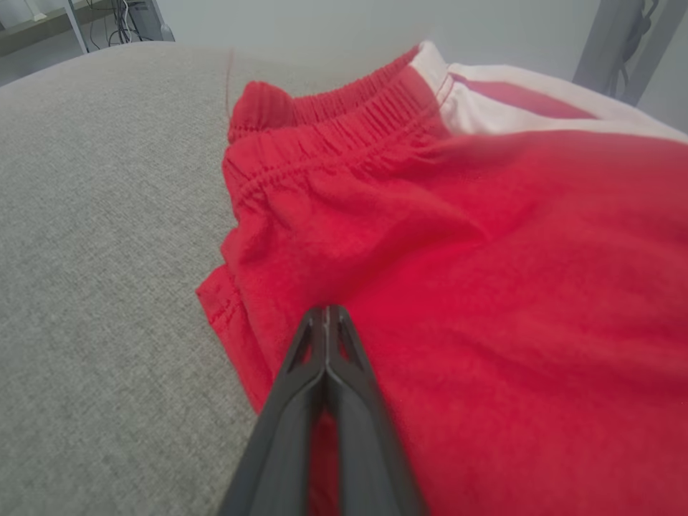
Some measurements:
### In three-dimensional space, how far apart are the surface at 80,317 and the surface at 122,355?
1.1 inches.

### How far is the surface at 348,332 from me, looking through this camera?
3.4 inches.

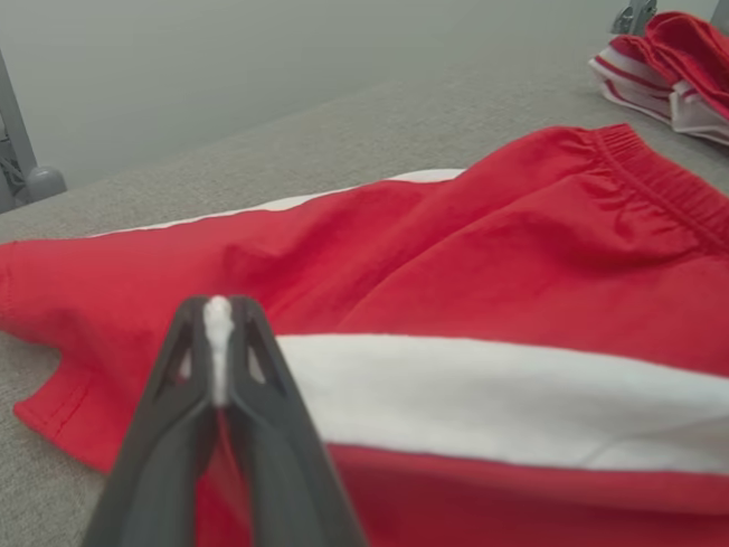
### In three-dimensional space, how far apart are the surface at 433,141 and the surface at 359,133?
1.7 inches.

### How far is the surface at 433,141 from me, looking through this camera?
13.2 inches.

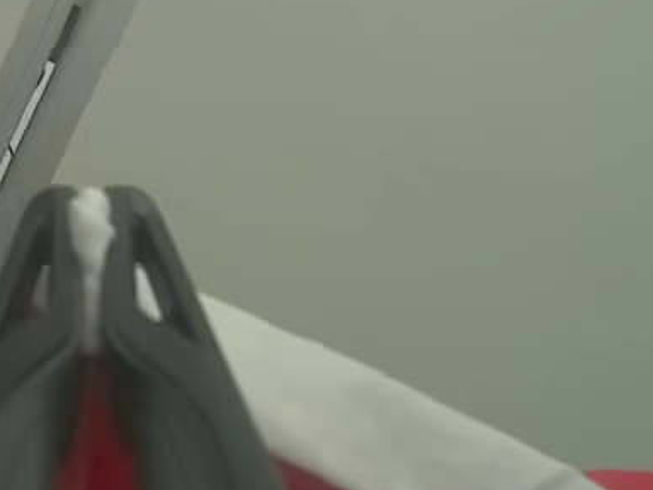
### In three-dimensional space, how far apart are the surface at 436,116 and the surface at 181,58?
9.0 inches.

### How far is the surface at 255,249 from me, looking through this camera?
27.8 inches.

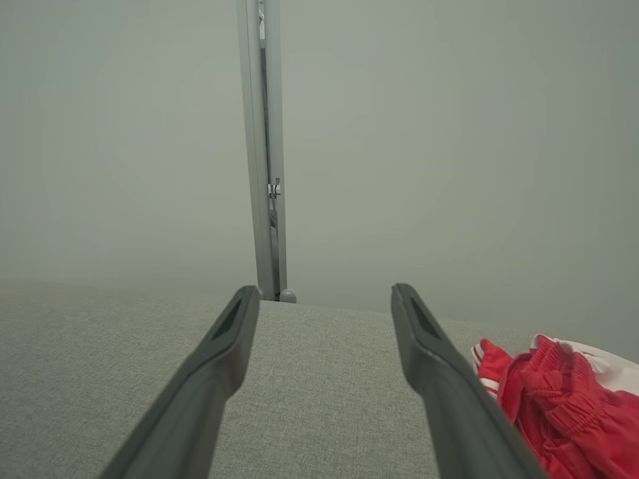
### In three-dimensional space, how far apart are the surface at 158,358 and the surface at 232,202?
17.3 inches.

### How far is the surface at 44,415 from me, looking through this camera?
9.8 inches.

